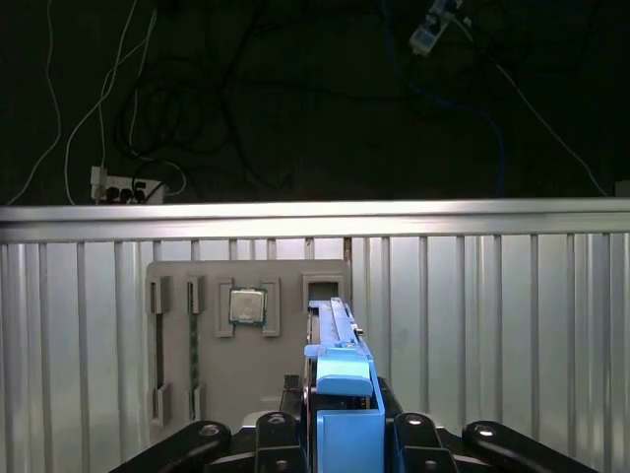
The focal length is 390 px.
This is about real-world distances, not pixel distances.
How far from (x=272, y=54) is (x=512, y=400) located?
1.182 m

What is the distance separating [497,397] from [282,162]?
97.6 cm

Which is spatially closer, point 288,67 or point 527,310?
point 527,310

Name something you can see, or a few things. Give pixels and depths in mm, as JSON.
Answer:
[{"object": "grey parts tray", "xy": [197, 344], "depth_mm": 396}, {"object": "processor chip", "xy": [247, 304], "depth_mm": 387}, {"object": "blue side rails", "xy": [345, 379], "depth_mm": 124}, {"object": "ribbed table", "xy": [511, 336], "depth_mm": 415}]

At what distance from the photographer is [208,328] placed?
0.396 m

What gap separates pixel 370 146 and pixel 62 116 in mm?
995

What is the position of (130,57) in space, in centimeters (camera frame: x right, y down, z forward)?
(-59.4, -59.2, 124.0)

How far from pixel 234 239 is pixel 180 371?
0.477ft

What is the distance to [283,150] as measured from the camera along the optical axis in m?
1.243

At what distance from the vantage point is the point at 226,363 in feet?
1.303

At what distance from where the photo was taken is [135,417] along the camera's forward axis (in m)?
0.408

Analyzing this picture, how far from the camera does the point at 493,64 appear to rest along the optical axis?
125.9 cm

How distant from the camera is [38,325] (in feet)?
1.325

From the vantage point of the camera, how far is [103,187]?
119.8 centimetres

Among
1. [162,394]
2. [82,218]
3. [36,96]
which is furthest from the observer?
[36,96]

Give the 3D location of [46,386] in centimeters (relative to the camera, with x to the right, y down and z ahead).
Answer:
(-28.3, 15.3, 40.6)

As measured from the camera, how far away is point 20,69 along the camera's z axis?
1240 millimetres

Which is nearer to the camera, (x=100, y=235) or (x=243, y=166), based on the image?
(x=100, y=235)
